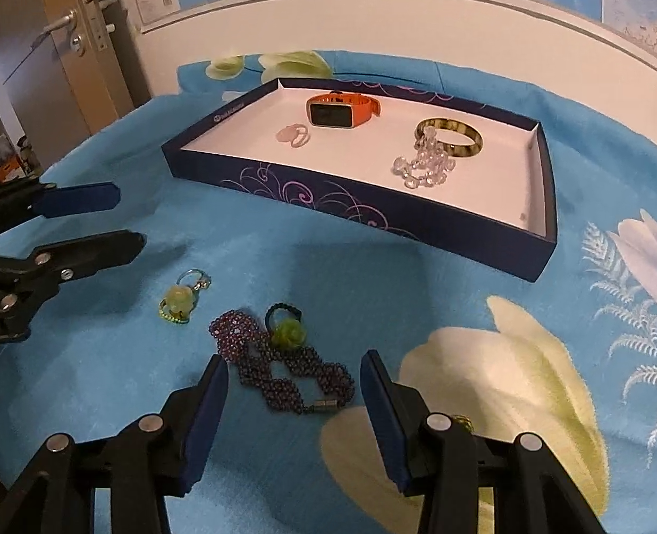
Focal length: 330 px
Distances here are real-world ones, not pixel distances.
Prompt: Please determine how far apart the spot at pixel column 305, row 5 and the spot at pixel column 490, row 330 are.
Response: The straight-line distance between the spot at pixel column 305, row 5 and the spot at pixel column 490, row 330 is 451 millimetres.

Prompt: Please determine how far apart the spot at pixel column 375, row 306 and the spot at pixel column 201, row 63 are.
Response: The straight-line distance between the spot at pixel column 375, row 306 and the spot at pixel column 201, row 63 is 555 millimetres.

Prompt: Please determine how far apart the spot at pixel column 371, row 97 and the spot at pixel column 143, row 373 are.
Response: The straight-line distance between the spot at pixel column 371, row 97 and the spot at pixel column 143, row 373 is 323 millimetres.

